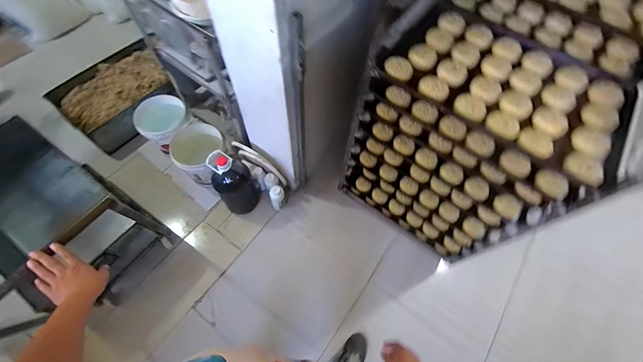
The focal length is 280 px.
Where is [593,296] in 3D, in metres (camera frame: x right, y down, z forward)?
(1.375, 0.582, 1.438)

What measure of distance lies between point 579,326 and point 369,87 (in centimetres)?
169.3

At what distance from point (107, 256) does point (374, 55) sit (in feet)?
3.932

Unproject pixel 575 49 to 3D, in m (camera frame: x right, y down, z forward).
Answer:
(0.740, -0.381, 0.827)

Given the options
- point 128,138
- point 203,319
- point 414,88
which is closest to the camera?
point 414,88

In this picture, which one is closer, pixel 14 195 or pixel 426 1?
pixel 426 1

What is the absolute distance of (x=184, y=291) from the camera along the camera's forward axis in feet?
4.393

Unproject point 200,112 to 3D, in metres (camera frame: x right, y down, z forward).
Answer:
(-0.678, -0.384, 1.586)

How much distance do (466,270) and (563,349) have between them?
0.698 m

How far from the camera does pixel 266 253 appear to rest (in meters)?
1.494

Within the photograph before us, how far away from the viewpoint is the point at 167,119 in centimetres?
160.8

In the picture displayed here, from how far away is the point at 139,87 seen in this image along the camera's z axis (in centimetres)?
164.8

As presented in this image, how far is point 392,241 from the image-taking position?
4.877ft

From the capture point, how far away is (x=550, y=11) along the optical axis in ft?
2.922

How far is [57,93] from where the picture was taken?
5.311 ft

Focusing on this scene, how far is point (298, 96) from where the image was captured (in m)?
0.956

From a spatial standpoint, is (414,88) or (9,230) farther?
(9,230)

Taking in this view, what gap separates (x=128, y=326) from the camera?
1.247 meters

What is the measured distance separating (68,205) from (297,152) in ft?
4.018

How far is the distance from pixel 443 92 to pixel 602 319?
1.603 meters

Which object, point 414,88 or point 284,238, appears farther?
point 284,238

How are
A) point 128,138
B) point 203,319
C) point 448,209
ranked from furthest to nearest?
1. point 128,138
2. point 203,319
3. point 448,209

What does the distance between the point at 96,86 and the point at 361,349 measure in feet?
6.700
